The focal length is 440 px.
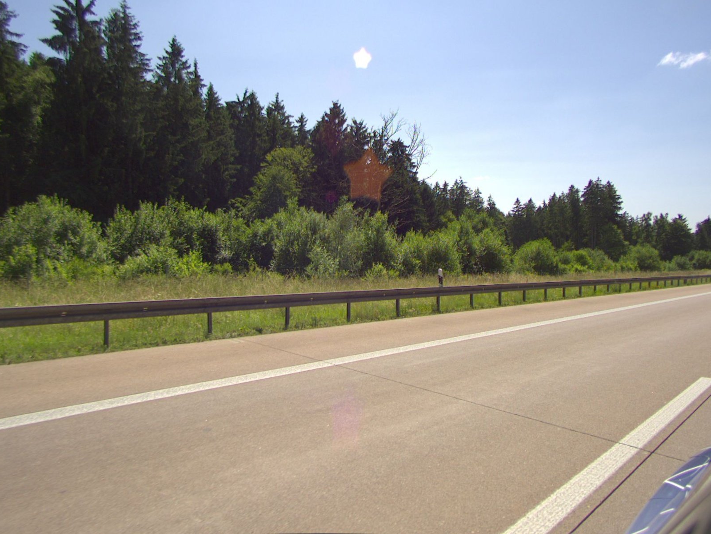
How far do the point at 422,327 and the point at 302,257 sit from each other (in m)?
25.3

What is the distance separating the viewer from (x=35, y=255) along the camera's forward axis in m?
21.7

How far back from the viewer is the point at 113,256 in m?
28.9

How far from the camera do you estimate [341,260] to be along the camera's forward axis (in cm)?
3497

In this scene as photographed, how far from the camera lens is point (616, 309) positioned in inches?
596

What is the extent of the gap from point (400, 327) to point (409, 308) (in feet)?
11.2

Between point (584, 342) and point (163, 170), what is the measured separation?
4040 cm

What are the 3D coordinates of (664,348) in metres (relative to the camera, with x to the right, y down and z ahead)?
(5.45, 1.38, 8.23)

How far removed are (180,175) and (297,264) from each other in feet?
65.7

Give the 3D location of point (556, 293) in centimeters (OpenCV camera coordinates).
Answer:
(946, 123, 2166)

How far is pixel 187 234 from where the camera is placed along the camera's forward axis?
111 ft

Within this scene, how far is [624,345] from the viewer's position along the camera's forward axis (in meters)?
8.47

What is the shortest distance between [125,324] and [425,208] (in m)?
57.8

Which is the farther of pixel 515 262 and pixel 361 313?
pixel 515 262

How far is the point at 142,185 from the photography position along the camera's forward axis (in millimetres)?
40119

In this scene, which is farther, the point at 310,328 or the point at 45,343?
the point at 310,328

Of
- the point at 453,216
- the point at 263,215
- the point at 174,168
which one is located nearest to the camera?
the point at 174,168

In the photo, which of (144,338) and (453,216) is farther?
(453,216)

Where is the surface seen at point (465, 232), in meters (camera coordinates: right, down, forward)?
(13.17, -4.01, 53.97)

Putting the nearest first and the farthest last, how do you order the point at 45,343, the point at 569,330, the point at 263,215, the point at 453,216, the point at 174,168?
1. the point at 45,343
2. the point at 569,330
3. the point at 174,168
4. the point at 263,215
5. the point at 453,216

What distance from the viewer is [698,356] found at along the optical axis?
24.7 ft

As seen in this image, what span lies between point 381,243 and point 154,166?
2254 centimetres

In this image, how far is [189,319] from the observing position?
32.5 ft
